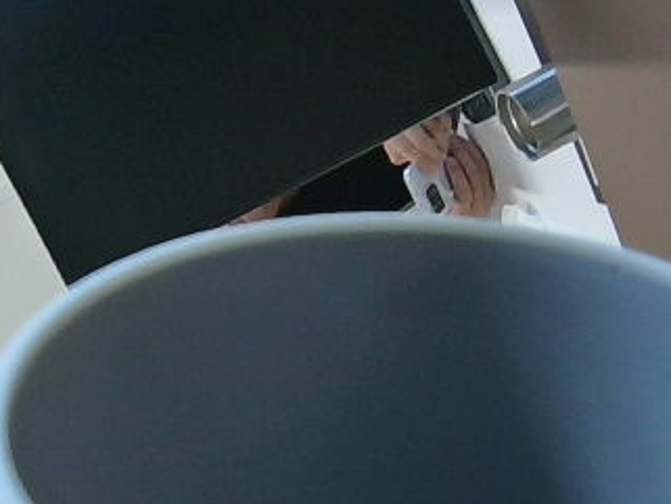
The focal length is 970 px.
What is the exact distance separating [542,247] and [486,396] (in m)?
0.024

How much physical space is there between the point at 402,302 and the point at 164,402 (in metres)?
0.038

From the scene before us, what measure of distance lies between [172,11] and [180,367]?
1.792ft

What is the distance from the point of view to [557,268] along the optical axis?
0.140 meters

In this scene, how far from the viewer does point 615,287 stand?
5.44 inches

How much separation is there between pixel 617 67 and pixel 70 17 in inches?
13.62

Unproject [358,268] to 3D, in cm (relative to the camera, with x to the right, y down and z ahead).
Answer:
(0.3, 0.2, 14.1)

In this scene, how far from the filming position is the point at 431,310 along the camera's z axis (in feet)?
0.469

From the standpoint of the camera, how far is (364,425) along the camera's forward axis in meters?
0.147

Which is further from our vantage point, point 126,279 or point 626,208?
point 626,208

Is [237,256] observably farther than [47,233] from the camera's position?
No

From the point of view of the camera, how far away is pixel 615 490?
0.139 m

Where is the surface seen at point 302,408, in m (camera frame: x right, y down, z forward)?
(-0.005, 0.023, 0.144)

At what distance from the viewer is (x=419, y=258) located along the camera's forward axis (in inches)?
5.55

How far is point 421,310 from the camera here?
14.3 cm

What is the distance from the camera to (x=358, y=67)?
65.2 cm

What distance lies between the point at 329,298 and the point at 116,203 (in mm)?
500

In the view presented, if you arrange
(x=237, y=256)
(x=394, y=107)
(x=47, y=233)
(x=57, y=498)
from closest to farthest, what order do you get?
(x=57, y=498)
(x=237, y=256)
(x=47, y=233)
(x=394, y=107)

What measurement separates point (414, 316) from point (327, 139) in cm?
50.7

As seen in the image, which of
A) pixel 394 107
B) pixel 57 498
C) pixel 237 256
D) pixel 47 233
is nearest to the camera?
pixel 57 498

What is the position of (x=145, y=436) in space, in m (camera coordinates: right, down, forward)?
(-0.026, 0.025, 0.128)

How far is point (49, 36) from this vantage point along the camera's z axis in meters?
0.630
